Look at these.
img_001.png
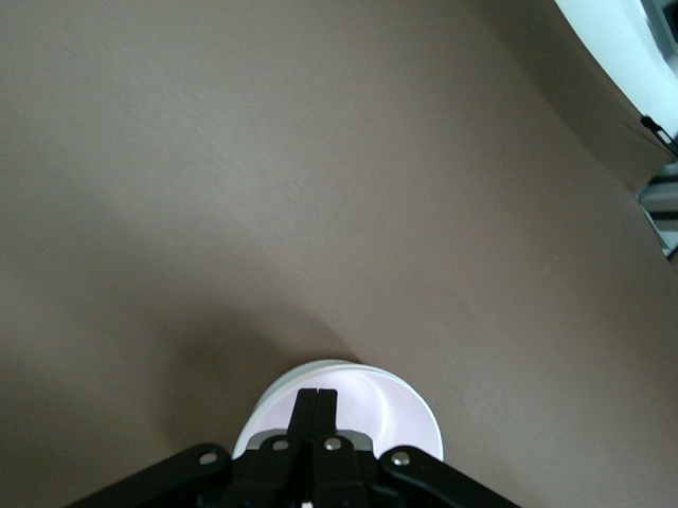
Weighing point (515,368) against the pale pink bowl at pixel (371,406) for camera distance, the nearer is the pale pink bowl at pixel (371,406).
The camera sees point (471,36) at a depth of 27 cm.
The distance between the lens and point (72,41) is 22 cm.
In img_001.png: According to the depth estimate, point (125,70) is 22 cm from the camera.
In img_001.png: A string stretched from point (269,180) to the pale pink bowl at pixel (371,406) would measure 15 cm.
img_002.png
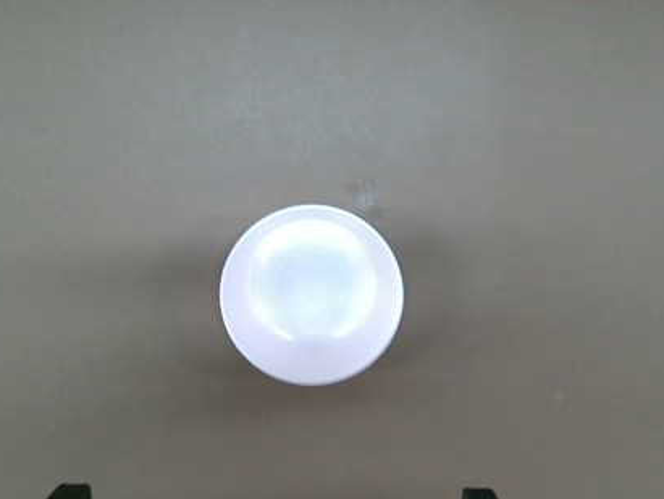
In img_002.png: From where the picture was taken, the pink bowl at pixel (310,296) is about 46 cm away.
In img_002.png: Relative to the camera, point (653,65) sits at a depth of 45 cm.
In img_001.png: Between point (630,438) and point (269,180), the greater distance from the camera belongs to point (630,438).
